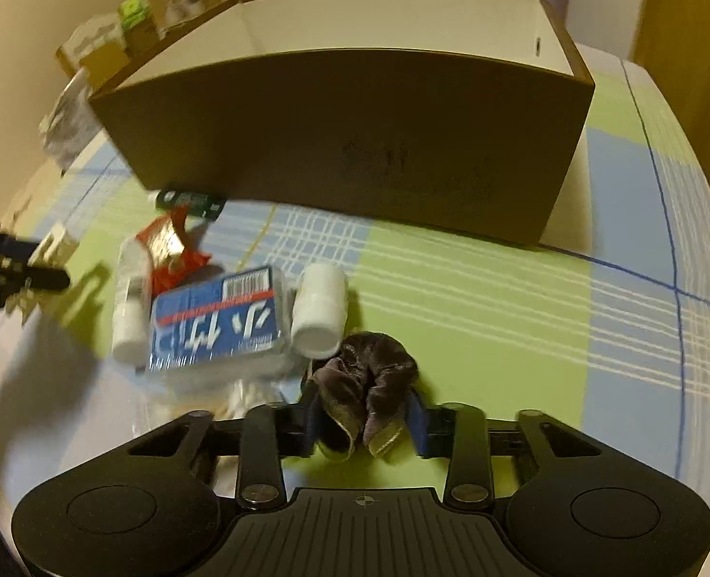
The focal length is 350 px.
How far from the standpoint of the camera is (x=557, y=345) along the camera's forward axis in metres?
0.173

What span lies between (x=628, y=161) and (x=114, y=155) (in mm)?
573

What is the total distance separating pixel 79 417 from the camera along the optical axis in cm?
18.4

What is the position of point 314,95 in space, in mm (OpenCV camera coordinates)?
(-21, -98, 161)

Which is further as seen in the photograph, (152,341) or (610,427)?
(152,341)

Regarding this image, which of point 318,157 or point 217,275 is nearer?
point 318,157

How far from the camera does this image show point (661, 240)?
0.195 metres

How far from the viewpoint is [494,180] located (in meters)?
0.172

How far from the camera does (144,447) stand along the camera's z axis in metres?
0.067

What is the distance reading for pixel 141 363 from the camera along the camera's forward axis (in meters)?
0.191

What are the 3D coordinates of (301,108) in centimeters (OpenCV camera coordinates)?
(-2.9, -9.5, 17.0)

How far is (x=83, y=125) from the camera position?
32.93 inches

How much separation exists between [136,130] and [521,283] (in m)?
0.292

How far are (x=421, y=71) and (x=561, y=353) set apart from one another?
0.159m

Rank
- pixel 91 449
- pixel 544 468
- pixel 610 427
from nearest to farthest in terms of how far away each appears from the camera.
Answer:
pixel 544 468 < pixel 610 427 < pixel 91 449

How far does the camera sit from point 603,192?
0.734 ft

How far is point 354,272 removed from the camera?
217 mm

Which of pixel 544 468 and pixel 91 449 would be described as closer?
pixel 544 468

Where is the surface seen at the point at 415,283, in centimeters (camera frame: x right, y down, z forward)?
(3.5, -0.3, 20.6)

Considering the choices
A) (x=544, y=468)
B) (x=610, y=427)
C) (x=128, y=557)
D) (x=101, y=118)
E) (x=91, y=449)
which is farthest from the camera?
(x=101, y=118)

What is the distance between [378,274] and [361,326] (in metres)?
0.035

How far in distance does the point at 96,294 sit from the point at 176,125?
0.152 meters

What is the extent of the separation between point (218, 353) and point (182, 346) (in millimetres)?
23
